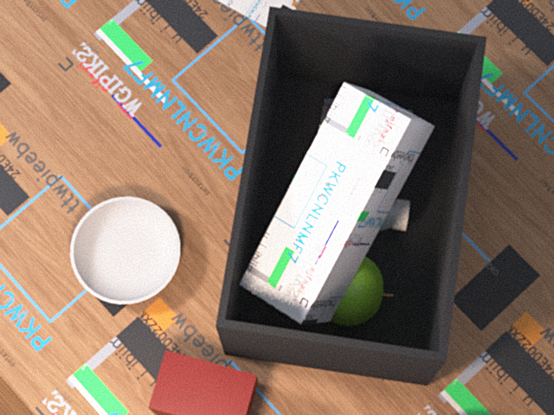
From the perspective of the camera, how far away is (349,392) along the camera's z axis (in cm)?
131.7

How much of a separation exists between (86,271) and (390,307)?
30.3 centimetres

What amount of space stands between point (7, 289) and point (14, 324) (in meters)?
0.037

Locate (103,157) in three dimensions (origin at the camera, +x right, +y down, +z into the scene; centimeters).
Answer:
(-17.7, -5.1, 137.9)

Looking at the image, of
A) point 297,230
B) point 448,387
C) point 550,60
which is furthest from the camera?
point 550,60

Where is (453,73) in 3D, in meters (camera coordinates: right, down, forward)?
(0.171, -0.130, 1.308)

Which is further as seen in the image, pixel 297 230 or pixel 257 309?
pixel 257 309

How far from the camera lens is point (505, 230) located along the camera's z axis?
1356mm

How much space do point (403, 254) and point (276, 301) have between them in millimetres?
185

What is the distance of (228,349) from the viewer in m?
1.289

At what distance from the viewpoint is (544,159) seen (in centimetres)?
137.5

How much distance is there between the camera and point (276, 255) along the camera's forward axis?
1.221 meters

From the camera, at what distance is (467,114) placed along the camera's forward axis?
1233 mm

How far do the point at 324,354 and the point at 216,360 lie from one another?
0.144 meters

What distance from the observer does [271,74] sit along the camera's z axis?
1.296m

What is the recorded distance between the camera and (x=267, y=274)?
1.223m

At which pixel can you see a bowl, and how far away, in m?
(125, 250), 1.351 m

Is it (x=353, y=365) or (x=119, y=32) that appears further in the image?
(x=119, y=32)
